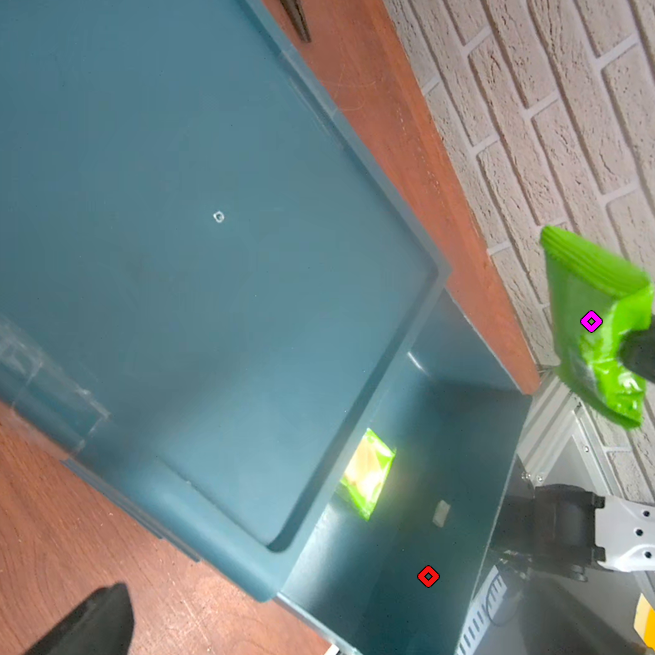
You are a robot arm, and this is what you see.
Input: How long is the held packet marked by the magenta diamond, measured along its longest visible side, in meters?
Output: 0.070 meters
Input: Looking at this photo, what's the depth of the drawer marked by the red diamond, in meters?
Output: 0.243 meters
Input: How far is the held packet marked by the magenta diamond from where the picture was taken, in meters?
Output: 0.156 meters
